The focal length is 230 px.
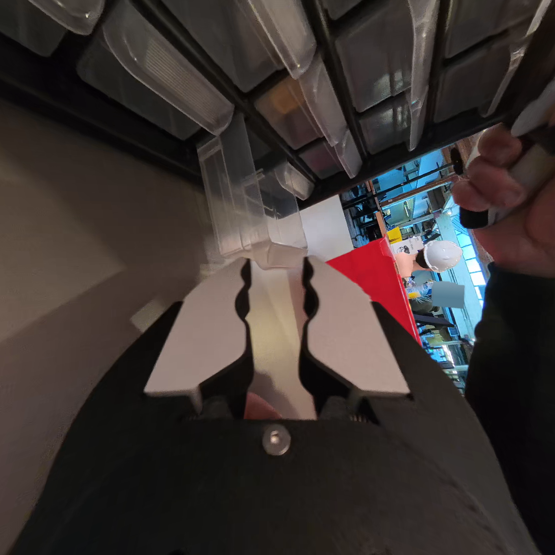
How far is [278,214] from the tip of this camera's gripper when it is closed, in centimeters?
5.2

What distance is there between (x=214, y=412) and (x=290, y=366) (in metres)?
0.17

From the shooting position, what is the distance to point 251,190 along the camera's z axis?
122 mm

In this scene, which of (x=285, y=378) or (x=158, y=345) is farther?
(x=285, y=378)

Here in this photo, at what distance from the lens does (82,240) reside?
99 millimetres

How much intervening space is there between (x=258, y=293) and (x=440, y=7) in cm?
18.6

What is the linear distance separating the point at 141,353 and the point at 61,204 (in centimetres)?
7.5

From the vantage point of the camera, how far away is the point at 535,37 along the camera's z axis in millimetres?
116

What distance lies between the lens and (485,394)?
23.3 centimetres

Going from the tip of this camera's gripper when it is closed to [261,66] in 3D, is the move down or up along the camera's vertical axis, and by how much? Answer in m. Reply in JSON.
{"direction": "up", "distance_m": 0.085}

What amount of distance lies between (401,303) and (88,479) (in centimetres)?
32.1

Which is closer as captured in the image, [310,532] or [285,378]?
[310,532]

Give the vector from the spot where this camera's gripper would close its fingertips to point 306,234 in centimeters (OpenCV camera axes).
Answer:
(4.5, -5.6, 21.9)

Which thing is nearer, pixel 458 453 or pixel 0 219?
pixel 458 453

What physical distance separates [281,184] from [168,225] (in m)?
0.09

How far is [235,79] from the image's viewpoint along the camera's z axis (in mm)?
109

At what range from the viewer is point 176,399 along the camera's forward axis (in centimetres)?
6.0

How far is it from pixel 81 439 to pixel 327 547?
0.179ft

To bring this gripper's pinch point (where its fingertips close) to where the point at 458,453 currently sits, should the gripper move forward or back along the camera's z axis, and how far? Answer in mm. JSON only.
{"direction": "back", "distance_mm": 92}

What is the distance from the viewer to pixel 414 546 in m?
0.04

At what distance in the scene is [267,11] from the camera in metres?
0.08

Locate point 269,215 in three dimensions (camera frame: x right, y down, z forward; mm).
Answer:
(-6, -47, 177)

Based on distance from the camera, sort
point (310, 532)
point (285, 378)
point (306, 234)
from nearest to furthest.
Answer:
point (310, 532)
point (285, 378)
point (306, 234)

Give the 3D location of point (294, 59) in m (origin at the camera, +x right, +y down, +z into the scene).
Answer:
(0.007, -0.088, 0.095)

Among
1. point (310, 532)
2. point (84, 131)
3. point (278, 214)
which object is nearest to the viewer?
point (310, 532)

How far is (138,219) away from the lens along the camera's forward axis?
0.12 m

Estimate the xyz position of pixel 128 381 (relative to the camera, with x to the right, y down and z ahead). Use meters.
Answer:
(-0.041, 0.029, 0.064)
